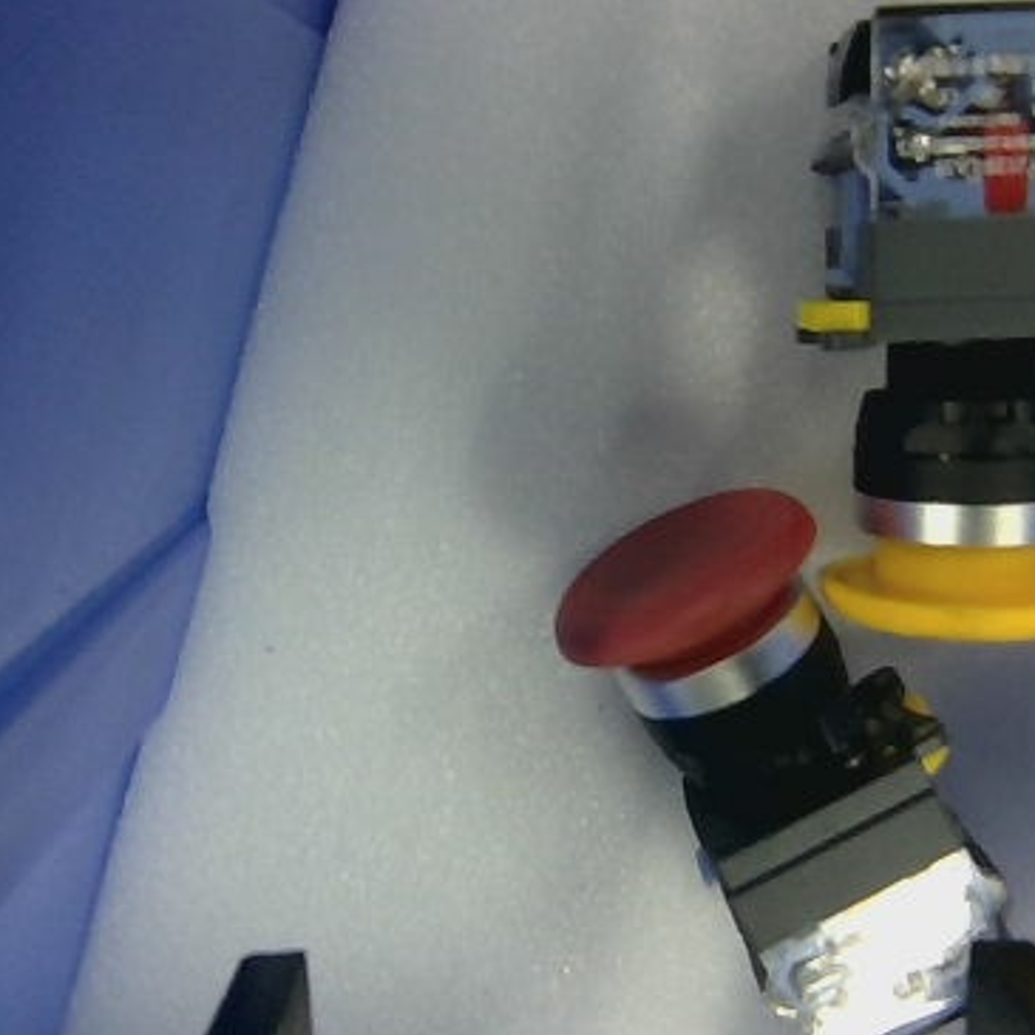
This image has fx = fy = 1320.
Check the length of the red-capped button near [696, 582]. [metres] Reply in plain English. The length of the red-capped button near [696, 582] is about 0.039m.
